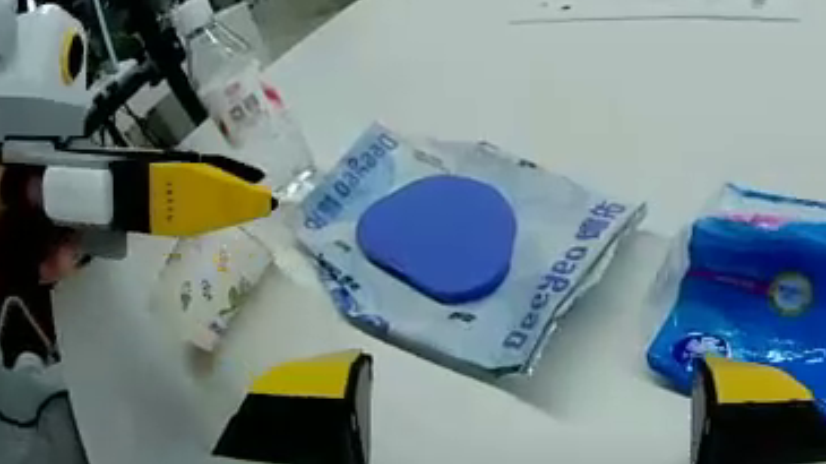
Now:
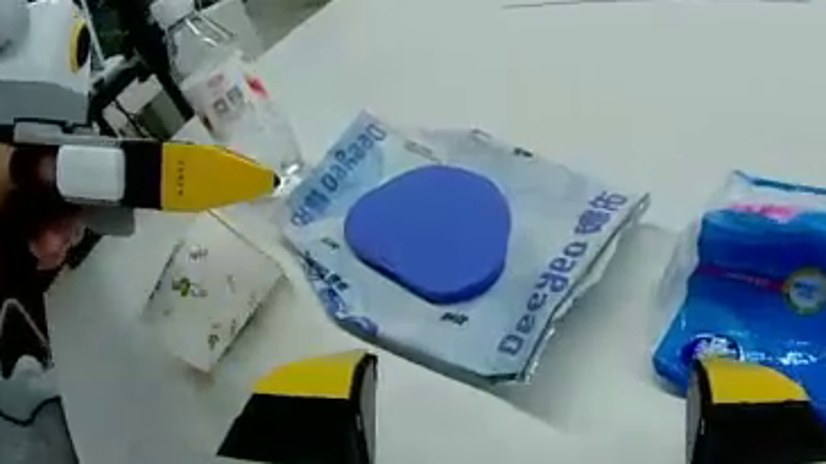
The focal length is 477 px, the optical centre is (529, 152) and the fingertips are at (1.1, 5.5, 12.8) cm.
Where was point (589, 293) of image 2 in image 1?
[589, 293]
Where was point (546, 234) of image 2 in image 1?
[549, 239]
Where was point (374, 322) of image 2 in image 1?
[386, 320]
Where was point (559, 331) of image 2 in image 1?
[560, 327]
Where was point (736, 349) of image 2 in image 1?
[724, 347]
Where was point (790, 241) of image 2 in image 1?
[778, 247]
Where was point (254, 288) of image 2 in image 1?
[265, 289]
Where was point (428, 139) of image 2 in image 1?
[437, 149]
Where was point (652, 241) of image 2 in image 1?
[647, 246]
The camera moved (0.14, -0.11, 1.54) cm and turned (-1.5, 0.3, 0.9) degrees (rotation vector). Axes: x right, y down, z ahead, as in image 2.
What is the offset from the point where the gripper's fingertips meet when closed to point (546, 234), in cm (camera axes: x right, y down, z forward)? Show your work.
Match in image 1: (549, 239)
Lens distortion: small
With the camera's turn undone = (549, 239) rotated by (1.5, -0.3, -0.9) degrees = (548, 226)
Parallax in y = 226 - 234 = -8 px, too small to triangulate
Depth ≈ 21.5 cm
Right of the camera = (x - centre x) * depth / focal length = (546 - 529) * 21.5 / 477 = 0.8 cm
Down from the camera = (y - centre y) * depth / focal length = (234 - 152) * 21.5 / 477 = 3.7 cm
Offset = (right, down, depth) - fingertips = (0.8, 3.7, 21.5) - (1.1, 5.5, 12.8) = (-0.3, -1.8, 8.7) cm
Would closing now pinch that exact spot? no
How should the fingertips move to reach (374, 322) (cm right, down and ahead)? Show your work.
Match in image 1: (386, 320)
Lens distortion: too large to triangulate
Depth ≈ 20.7 cm
Right of the camera ≈ -7.3 cm
Down from the camera ≈ 8.1 cm
Offset = (right, down, depth) - fingertips = (-7.3, 8.1, 20.7) - (1.1, 5.5, 12.8) = (-8.4, 2.6, 7.9) cm
Would closing now pinch that exact spot? no
